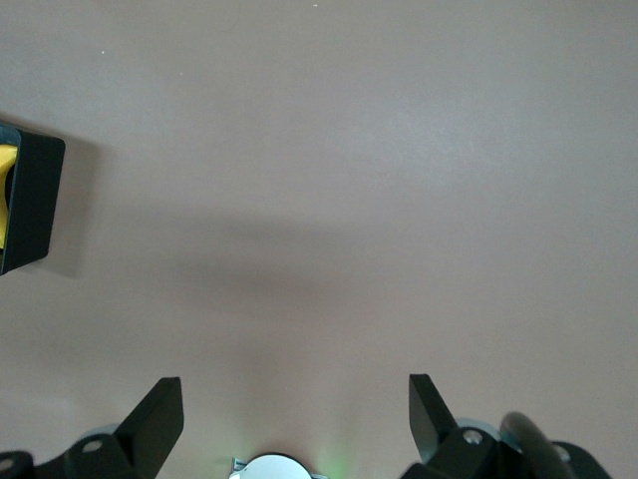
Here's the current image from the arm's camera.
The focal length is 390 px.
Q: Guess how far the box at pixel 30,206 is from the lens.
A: approx. 0.621 meters
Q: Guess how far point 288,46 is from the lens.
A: approx. 0.605 meters
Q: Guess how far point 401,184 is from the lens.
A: approx. 0.623 meters
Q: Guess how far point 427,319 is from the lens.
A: approx. 0.656 meters
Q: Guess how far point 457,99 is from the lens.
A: approx. 0.592 meters
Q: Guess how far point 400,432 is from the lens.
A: approx. 0.697 meters
